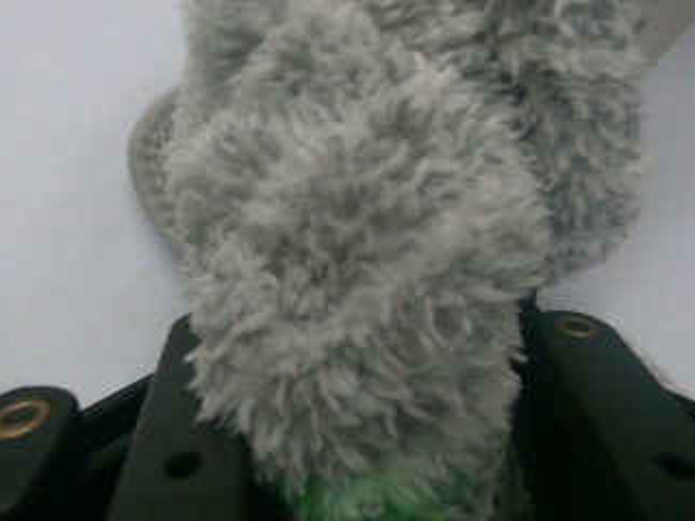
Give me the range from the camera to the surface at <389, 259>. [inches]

2.5 in.

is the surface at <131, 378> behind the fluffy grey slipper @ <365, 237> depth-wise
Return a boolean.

True

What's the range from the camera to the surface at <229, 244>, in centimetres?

6.6 cm.

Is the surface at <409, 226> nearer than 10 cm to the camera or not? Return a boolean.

True

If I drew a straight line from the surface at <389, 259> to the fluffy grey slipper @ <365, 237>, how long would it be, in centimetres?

0.4 cm.

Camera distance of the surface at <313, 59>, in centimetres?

6.6 cm.

